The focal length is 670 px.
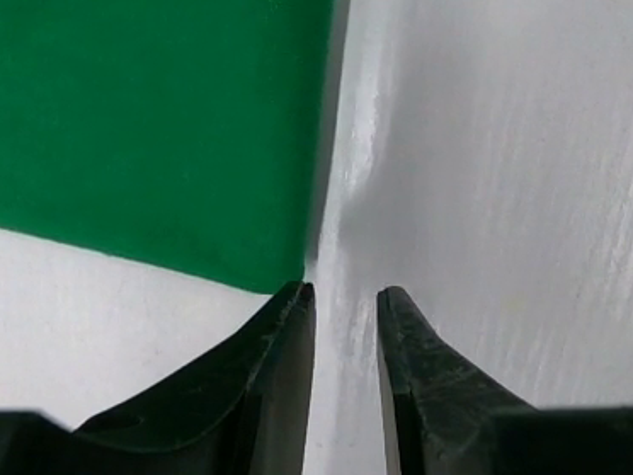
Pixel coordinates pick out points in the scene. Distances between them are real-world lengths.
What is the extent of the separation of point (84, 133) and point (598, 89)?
0.418 ft

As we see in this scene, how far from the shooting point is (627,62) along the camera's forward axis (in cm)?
14.0

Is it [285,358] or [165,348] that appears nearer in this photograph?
[285,358]

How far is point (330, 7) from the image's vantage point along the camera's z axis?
0.15 meters

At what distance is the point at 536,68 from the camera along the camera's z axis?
5.75 inches

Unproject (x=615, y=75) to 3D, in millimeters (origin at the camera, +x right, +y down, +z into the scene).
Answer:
(66, -36, 142)

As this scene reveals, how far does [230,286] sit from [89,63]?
0.07m

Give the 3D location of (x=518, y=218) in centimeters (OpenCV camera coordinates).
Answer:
(4.9, -0.5, 15.8)

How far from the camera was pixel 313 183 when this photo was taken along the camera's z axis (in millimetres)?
169

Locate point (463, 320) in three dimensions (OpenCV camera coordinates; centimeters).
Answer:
(3.8, 2.1, 17.0)

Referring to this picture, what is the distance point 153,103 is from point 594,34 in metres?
0.10

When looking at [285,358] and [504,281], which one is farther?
[504,281]

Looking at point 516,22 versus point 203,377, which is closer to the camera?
point 203,377

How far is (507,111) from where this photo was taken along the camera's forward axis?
0.495 ft

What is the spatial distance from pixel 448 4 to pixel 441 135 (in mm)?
30

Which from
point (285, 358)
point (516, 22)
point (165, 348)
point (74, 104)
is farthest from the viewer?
point (165, 348)

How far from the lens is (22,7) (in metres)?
0.17

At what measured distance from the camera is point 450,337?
17.2 centimetres

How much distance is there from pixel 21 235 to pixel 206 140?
0.07 metres

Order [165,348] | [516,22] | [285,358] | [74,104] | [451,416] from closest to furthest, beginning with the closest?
[451,416]
[285,358]
[516,22]
[74,104]
[165,348]

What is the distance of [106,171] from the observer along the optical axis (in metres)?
0.18

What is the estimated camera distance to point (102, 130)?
175 millimetres

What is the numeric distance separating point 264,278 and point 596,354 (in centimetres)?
8.7
